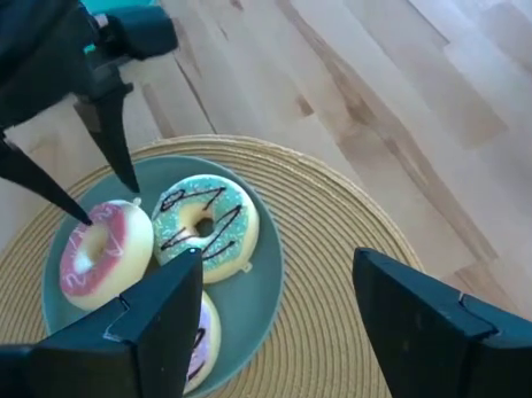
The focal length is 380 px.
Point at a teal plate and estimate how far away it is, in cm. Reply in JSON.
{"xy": [246, 296], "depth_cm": 27.2}
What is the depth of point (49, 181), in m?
0.228
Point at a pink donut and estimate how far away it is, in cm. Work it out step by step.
Position in the image: (106, 257)
Edge pixels: (65, 295), (145, 214)
Size in the image = √((145 - 65)² + (295 - 214)²) = 114 px
Physical size ≈ 7.5 cm
Depth = focal length · physical size / size in the image = 380 · 7.5 / 114 = 25.0 cm
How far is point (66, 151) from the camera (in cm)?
34.6
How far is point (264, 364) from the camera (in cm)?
26.8
